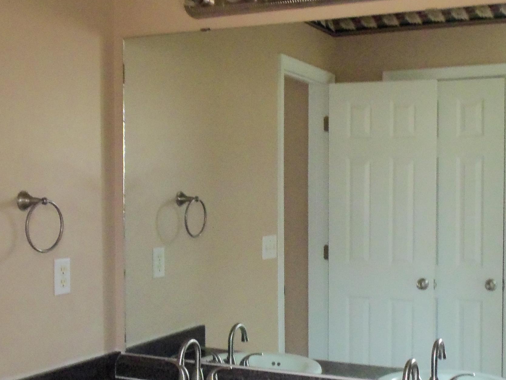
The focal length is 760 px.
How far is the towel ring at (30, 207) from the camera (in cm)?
226.4
